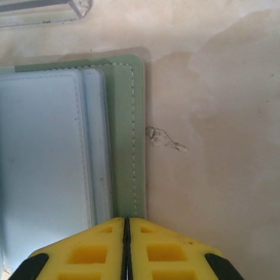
Input: How far does the camera sit from the flat grey-green stitched card holder at (127,134)?
Output: 3.3 inches
Input: Compute the x-y correction (end-effector frame, no approach) needed to point the gripper at the flat grey-green stitched card holder at (127,134).
Output: 0.0 inches to the left and 1.5 inches up
